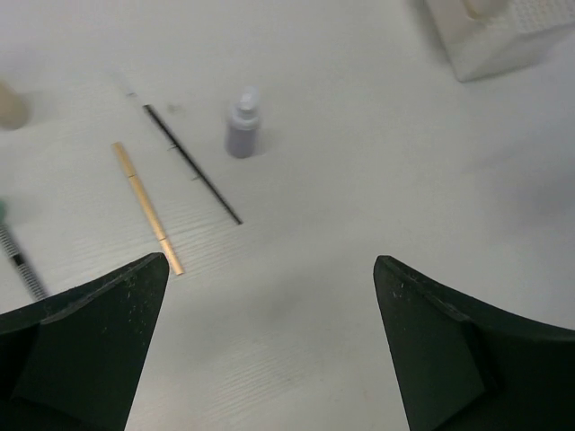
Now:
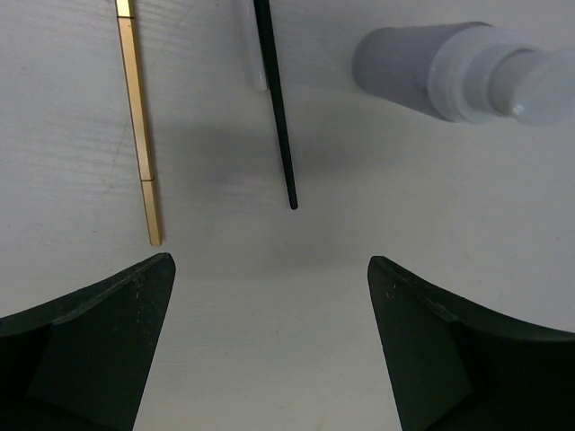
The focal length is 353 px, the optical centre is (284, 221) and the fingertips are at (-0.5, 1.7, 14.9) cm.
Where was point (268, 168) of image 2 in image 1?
[217, 210]
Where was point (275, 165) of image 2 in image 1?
[220, 208]
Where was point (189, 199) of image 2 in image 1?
[187, 243]
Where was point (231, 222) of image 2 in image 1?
[213, 246]
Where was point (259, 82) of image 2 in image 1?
[191, 175]
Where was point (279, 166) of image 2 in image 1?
[223, 207]
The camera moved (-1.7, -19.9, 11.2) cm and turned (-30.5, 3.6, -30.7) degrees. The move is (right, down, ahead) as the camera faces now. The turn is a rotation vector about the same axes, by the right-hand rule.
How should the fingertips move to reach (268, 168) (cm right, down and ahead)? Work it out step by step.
Match in image 1: (217, 210)
Lens distortion: small
Without the rotation = (217, 210) rotated by (30.5, -3.6, 30.7) degrees = (254, -45)
Parallax in y = -45 − 168 = -213 px
Pixels from centre = -45 − 221 = -266 px
Depth = (focal length × move down − pixels from centre × move ahead) / parallax = (353 × (-19.9) − (-266) × 11.2) / (-213) = (-7024.7 − (-2979.2)) / (-213) = -4045.5 / (-213) = 19.0 cm
Right of the camera = (x − centre x) × depth / focal length = (268 − 284) × 19.0 / 353 = -0.9 cm
Down from the camera = (y − centre y) × depth / focal length = (168 − 221) × 19.0 / 353 = -2.9 cm
From the fingertips = (right, down, depth) − fingertips = (-0.9, -2.9, 19.0) − (-0.5, 1.7, 14.9) = (-0.4, -4.6, 4.1) cm
Would the fingertips close on that exact spot? no
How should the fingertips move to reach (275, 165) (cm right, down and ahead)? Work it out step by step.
Match in image 1: (220, 208)
Lens distortion: small
Without the rotation = (220, 208) rotated by (30.5, -3.6, 30.7) degrees = (258, -45)
Parallax in y = -45 − 165 = -210 px
Pixels from centre = -45 − 221 = -266 px
Depth = (focal length × move down − pixels from centre × move ahead) / parallax = (353 × (-19.9) − (-266) × 11.2) / (-210) = (-7024.7 − (-2979.2)) / (-210) = -4045.5 / (-210) = 19.3 cm
Right of the camera = (x − centre x) × depth / focal length = (275 − 284) × 19.3 / 353 = -0.5 cm
Down from the camera = (y − centre y) × depth / focal length = (165 − 221) × 19.3 / 353 = -3.1 cm
From the fingertips = (right, down, depth) − fingertips = (-0.5, -3.1, 19.3) − (-0.5, 1.7, 14.9) = (0.0, -4.8, 4.4) cm
Would the fingertips close on that exact spot? no
